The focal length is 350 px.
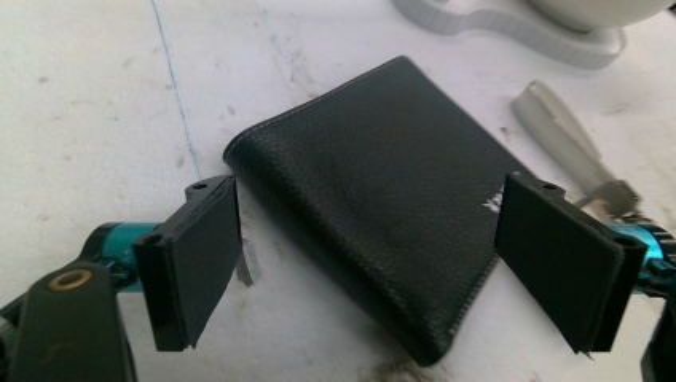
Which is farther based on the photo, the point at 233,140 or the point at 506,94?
the point at 506,94

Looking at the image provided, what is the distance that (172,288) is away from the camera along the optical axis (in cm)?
6.4

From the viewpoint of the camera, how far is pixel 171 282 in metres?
0.06

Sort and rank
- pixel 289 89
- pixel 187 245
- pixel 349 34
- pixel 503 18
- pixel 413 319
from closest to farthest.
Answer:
1. pixel 187 245
2. pixel 413 319
3. pixel 289 89
4. pixel 349 34
5. pixel 503 18

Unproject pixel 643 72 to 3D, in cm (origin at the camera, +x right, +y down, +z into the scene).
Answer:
(28.6, -11.2, 32.2)

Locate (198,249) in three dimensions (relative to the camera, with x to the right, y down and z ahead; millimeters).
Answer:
(-29, 12, 72)

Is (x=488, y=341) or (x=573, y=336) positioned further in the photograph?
(x=488, y=341)

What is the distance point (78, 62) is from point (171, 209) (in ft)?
0.26

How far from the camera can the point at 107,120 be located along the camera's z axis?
0.422ft

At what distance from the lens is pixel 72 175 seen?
114 mm

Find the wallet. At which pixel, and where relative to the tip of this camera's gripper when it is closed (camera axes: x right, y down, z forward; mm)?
(383,215), offset (7, 1, 12)

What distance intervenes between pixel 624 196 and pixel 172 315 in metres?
0.21

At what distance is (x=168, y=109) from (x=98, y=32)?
5.2 centimetres

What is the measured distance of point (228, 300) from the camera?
0.355 ft

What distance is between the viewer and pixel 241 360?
0.330ft

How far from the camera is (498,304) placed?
13.7 centimetres

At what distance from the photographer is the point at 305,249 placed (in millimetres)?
123

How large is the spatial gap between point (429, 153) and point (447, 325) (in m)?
0.07
